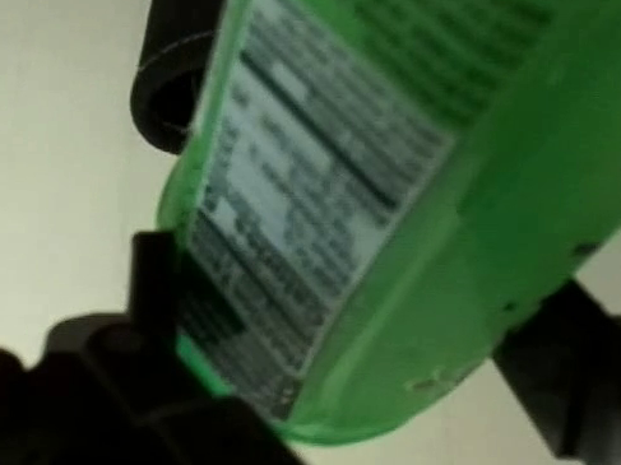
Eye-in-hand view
<question>Camera distance of the spot at (33,3) (meters)? Digits only.</question>
<answer>0.576</answer>
<question>Give me the range from the camera to the spot at (133,93). (Unit: meters) Digits only.</question>
<answer>0.301</answer>
<question>Compare the depth of the spot at (92,190) and the spot at (432,91); which is closer to the camera?</question>
<answer>spot at (432,91)</answer>
<question>How far off is the spot at (541,87) from the spot at (432,91) (meters)? Digits only.</question>
<answer>0.010</answer>
<question>Is the spot at (332,390) nearer the camera than the spot at (101,49) is? Answer yes or no.</question>
<answer>yes</answer>
